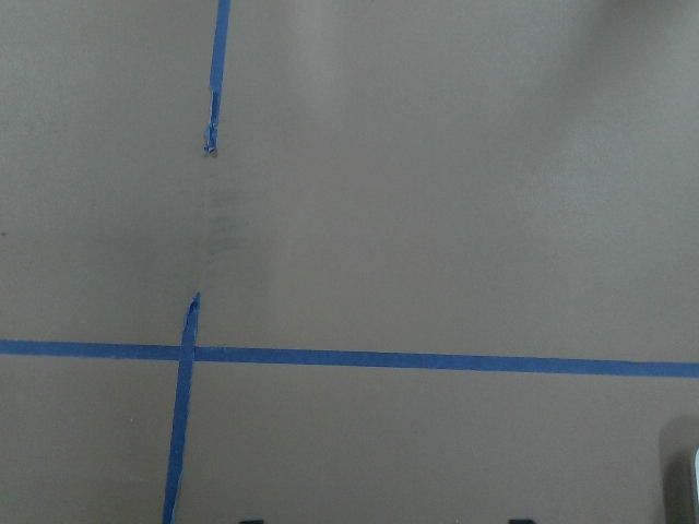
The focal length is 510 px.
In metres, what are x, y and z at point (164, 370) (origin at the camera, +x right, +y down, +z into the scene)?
(-0.127, 0.072, 0.347)

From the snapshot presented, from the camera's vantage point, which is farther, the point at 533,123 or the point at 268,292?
the point at 533,123

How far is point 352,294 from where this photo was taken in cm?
35.9

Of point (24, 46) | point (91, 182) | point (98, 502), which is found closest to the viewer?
point (98, 502)

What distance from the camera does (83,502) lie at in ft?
1.08

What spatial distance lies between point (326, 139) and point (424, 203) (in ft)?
0.29

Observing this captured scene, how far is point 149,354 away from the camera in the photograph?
350 mm

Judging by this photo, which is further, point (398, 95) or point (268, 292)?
point (398, 95)

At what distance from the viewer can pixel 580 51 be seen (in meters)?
0.40

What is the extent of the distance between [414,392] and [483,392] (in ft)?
0.15

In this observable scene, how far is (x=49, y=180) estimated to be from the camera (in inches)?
14.95

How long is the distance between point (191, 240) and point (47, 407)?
0.483ft

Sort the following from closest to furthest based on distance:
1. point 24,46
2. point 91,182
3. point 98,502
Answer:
point 98,502 → point 91,182 → point 24,46

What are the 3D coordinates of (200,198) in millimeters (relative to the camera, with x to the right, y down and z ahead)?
(-111, -50, 376)

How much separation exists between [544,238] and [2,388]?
392 millimetres

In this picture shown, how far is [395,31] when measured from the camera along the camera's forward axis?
1.338ft

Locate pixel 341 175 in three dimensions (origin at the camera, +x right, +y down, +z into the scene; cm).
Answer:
(-0.7, -6.7, 38.0)

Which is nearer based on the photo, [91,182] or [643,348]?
[643,348]

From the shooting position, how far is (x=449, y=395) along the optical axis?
34.2 centimetres

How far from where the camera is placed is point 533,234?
368 mm

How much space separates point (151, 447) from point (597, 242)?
34.0cm

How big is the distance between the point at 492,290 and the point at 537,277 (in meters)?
0.03

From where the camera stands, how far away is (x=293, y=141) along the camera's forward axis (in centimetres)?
38.6
